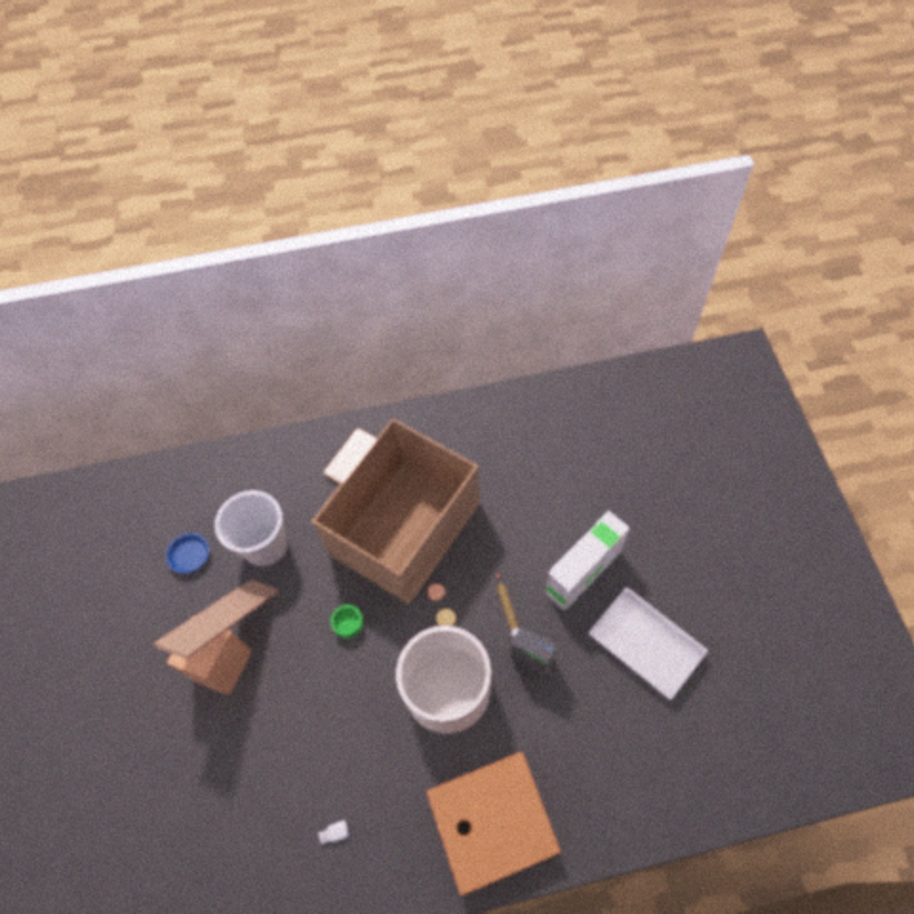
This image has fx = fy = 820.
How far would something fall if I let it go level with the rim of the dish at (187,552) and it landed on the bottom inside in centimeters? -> 1.1 centimetres
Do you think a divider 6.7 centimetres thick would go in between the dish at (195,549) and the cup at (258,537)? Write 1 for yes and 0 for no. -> 0
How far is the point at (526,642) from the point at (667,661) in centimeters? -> 20.2 centimetres
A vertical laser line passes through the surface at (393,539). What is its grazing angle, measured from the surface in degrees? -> 90°
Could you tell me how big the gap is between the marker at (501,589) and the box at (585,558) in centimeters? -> 5.0 centimetres
